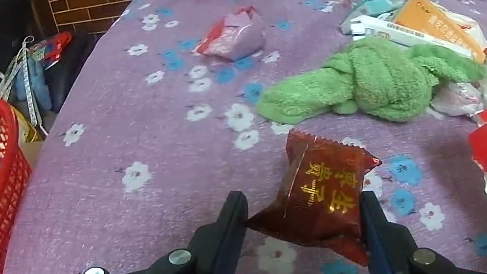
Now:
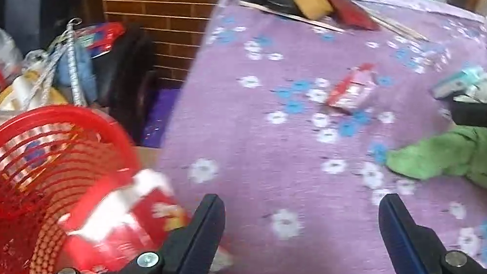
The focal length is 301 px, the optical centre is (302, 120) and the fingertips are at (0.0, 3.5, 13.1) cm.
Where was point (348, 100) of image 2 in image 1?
[220, 44]
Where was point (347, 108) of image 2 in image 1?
[222, 54]
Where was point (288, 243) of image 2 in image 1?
[133, 196]
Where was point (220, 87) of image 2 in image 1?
[108, 60]
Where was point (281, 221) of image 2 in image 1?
[131, 174]
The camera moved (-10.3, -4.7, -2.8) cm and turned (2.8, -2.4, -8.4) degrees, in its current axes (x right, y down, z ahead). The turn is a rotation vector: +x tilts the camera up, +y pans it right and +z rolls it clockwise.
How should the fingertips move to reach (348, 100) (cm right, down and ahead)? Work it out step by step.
Match in image 1: (220, 44)
Lens distortion: small
Without the rotation = (220, 44) rotated by (-2.8, 2.4, 8.4) degrees = (245, 50)
Disparity in x = 245 − 348 = -103 px
Pixels from centre = 245 − 302 = -57 px
Depth = (focal length × move right − pixels from centre × move ahead) / disparity = (301 × (-10.3) − (-57) × (-2.8)) / (-103) = (-3100.3 − 159.6) / (-103) = -3259.9 / (-103) = 31.6 cm
Right of the camera = (x − centre x) × depth / focal length = (348 − 302) × 31.6 / 301 = 4.8 cm
Down from the camera = (y − centre y) × depth / focal length = (100 − 120) × 31.6 / 301 = -2.1 cm
Offset = (right, down, depth) − fingertips = (4.8, -2.1, 31.6) − (0.0, 3.5, 13.1) = (4.8, -5.6, 18.5) cm
Would the fingertips close on that exact spot? no
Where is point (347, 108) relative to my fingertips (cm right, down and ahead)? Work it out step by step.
Match in image 1: (222, 54)
Lens distortion: small
Without the rotation = (222, 54) rotated by (-2.8, 2.4, 8.4) degrees = (245, 60)
Disparity in x = 245 − 347 = -102 px
Pixels from centre = 245 − 302 = -57 px
Depth = (focal length × move right − pixels from centre × move ahead) / disparity = (301 × (-10.3) − (-57) × (-2.8)) / (-102) = (-3100.3 − 159.6) / (-102) = -3259.9 / (-102) = 32.0 cm
Right of the camera = (x − centre x) × depth / focal length = (347 − 302) × 32.0 / 301 = 4.8 cm
Down from the camera = (y − centre y) × depth / focal length = (108 − 120) × 32.0 / 301 = -1.3 cm
Offset = (right, down, depth) − fingertips = (4.8, -1.3, 32.0) − (0.0, 3.5, 13.1) = (4.8, -4.8, 18.9) cm
Would the fingertips close on that exact spot? no
